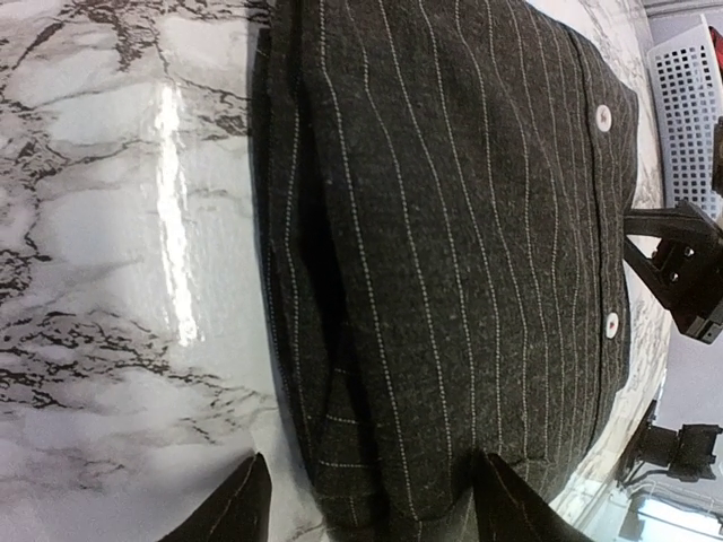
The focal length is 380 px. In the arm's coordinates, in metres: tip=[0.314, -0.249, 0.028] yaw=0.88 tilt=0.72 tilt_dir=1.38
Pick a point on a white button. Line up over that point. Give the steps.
White button: at (603, 117)
Going straight down, the gripper lands at: (372, 476)
Error right in the image ≈ 0.110 m
Error up in the image ≈ 0.115 m
Image right, in the arm's axes = (cos(yaw), sin(yaw)) = (cos(0.88), sin(0.88)) = (0.637, 0.771)
Image up, in the arm's axes = (-sin(yaw), cos(yaw)) = (-0.771, 0.637)
Move = error right × image right + error up × image up = 0.110 × (0.637, 0.771) + 0.115 × (-0.771, 0.637) = (-0.019, 0.158) m
New position = tip + move = (0.314, -0.249) + (-0.019, 0.158) = (0.295, -0.091) m
Distance to move = √((-0.019)² + 0.158²) = 0.159 m
Lined up to begin with (within 0.02 m)? 0.159 ≥ 0.02, so no
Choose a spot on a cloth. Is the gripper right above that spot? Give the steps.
Cloth: at (445, 180)
Going straight down, the gripper lands at: (372, 476)
Error right in the image ≈ 0.017 m
Error up in the image ≈ 0.076 m
Image right, in the arm's axes = (cos(yaw), sin(yaw)) = (cos(0.88), sin(0.88)) = (0.637, 0.771)
Image up, in the arm's axes = (-sin(yaw), cos(yaw)) = (-0.771, 0.637)
Move = error right × image right + error up × image up = 0.017 × (0.637, 0.771) + 0.076 × (-0.771, 0.637) = (-0.048, 0.062) m
New position = tip + move = (0.314, -0.249) + (-0.048, 0.062) = (0.266, -0.187) m
Distance to move = √((-0.048)² + 0.062²) = 0.078 m
Lined up (within 0.02 m)? 0.078 ≥ 0.02, so no
